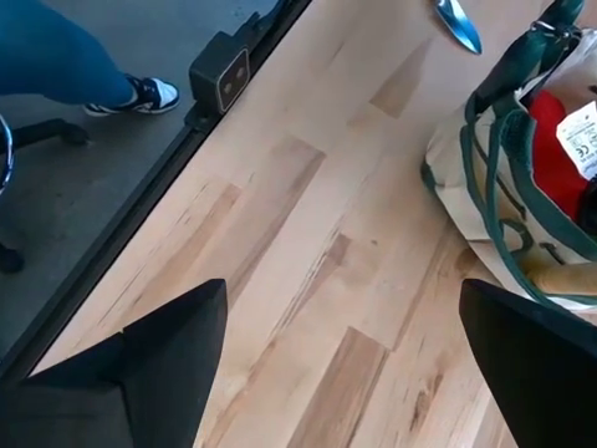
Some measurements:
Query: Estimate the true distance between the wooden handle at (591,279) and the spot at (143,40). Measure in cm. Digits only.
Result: 146.0
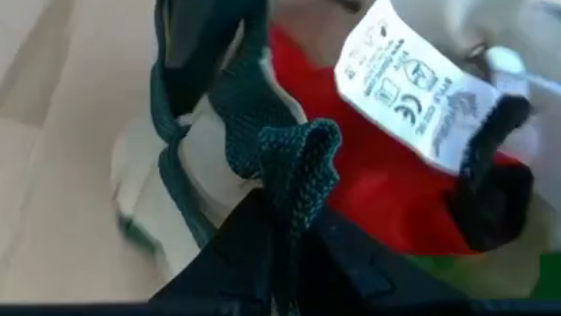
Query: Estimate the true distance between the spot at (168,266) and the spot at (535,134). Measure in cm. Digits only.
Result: 17.6
